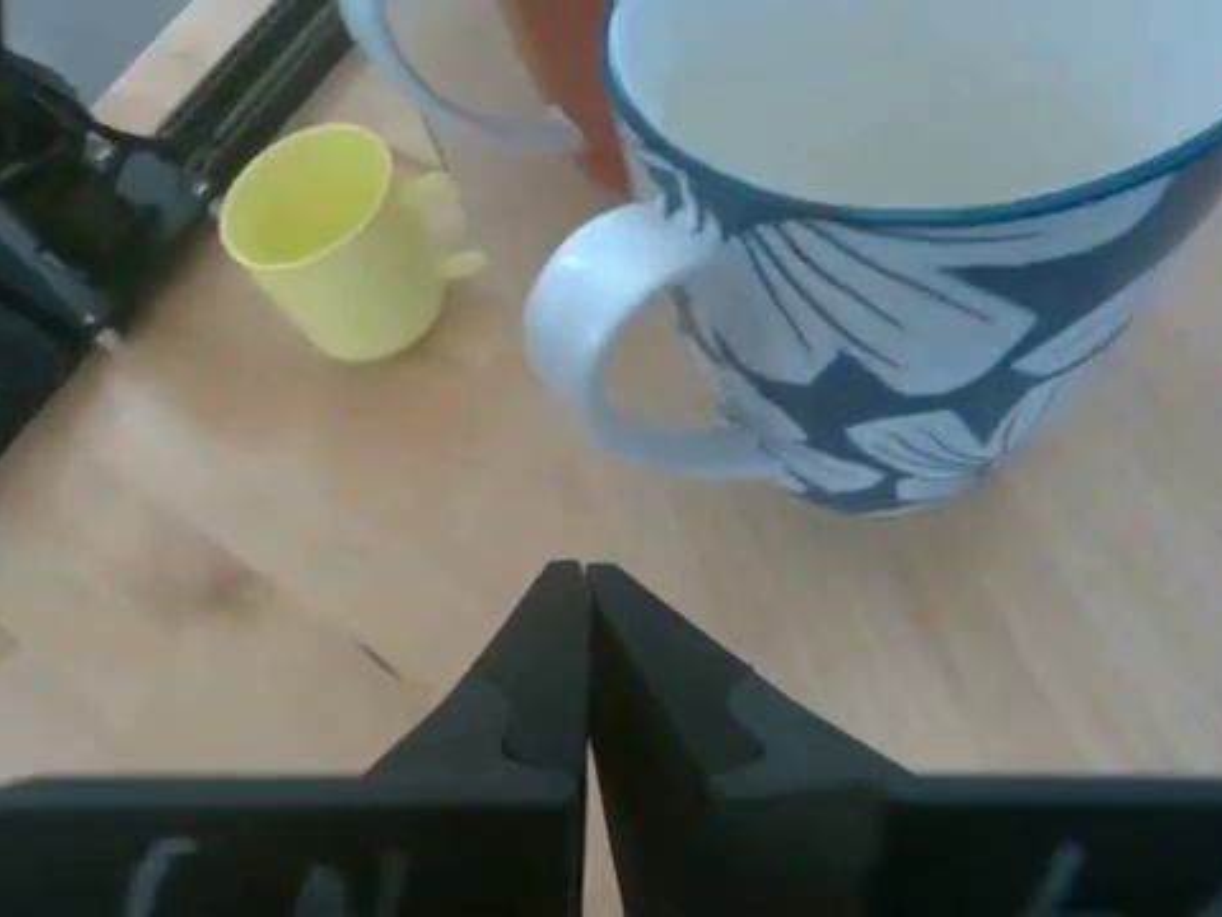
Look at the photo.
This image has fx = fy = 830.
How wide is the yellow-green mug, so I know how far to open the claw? Looks like 11.1 centimeters.
